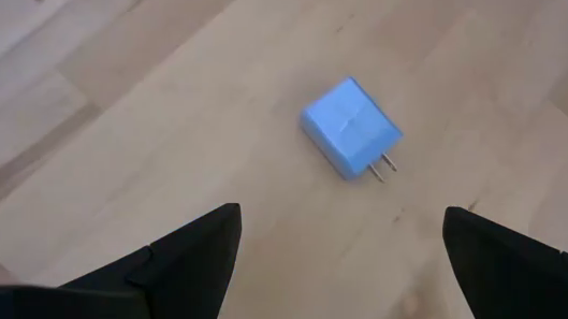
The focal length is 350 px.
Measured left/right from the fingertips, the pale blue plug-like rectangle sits 17 millimeters right.
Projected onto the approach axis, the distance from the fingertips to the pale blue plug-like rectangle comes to 127 millimeters.
